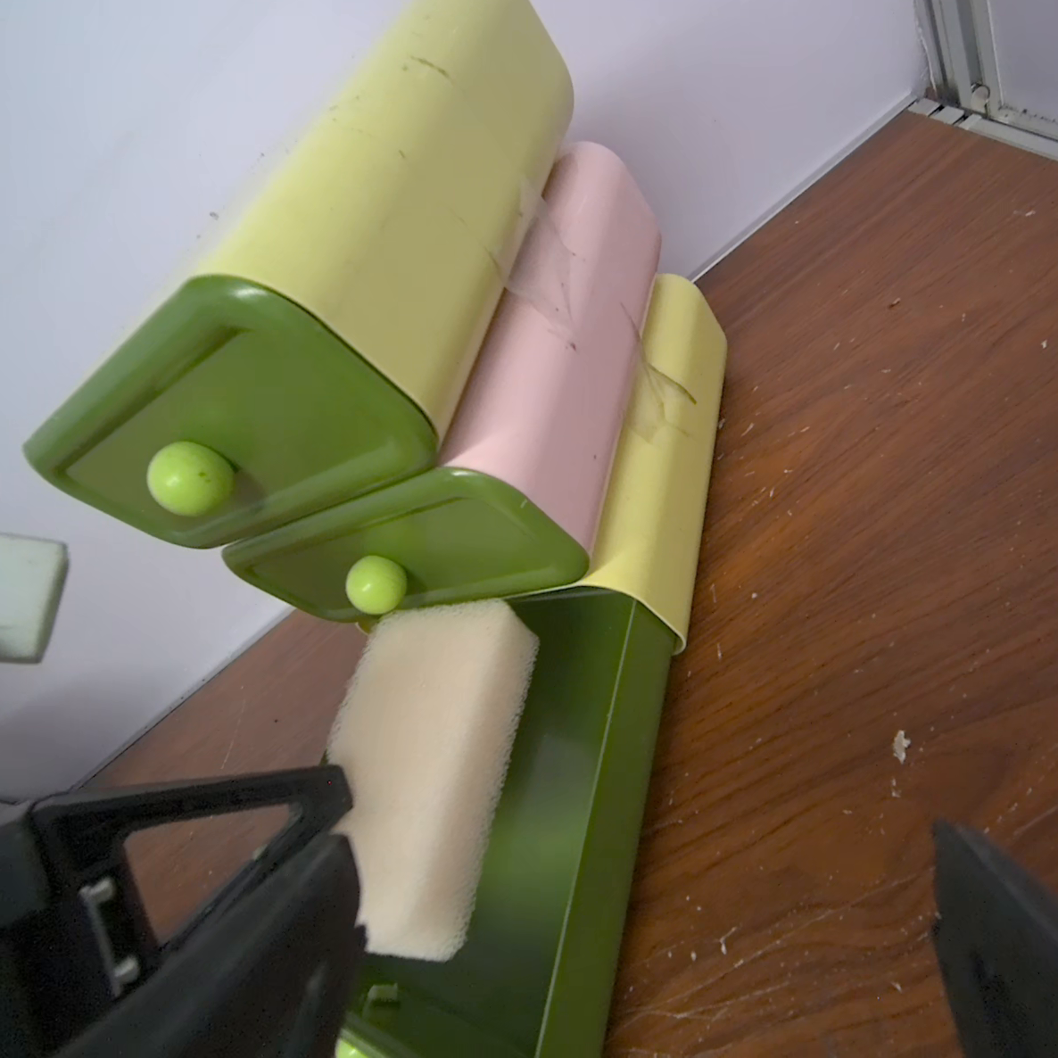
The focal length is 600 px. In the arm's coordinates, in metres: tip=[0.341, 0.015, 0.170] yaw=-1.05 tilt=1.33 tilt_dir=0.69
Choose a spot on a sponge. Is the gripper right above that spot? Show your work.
Sponge: pixel (422, 736)
Spot straight below the gripper: (900, 1027)
Gap right in the image ≈ -0.134 m
Gap up in the image ≈ 0.084 m
Image right, in the arm's axes = (cos(yaw), sin(yaw)) = (cos(-1.05), sin(-1.05)) = (0.498, -0.867)
Image up, in the arm's axes = (-sin(yaw), cos(yaw)) = (0.867, 0.498)
Move = gap right × image right + gap up × image up = -0.134 × (0.498, -0.867) + 0.084 × (0.867, 0.498) = (0.006, 0.158) m
Goal = tip + move = (0.341, 0.015) + (0.006, 0.158) = (0.347, 0.173) m
Distance to move = √(0.006² + 0.158²) = 0.158 m
Lined up (within 0.02 m)? 0.158 ≥ 0.02, so no
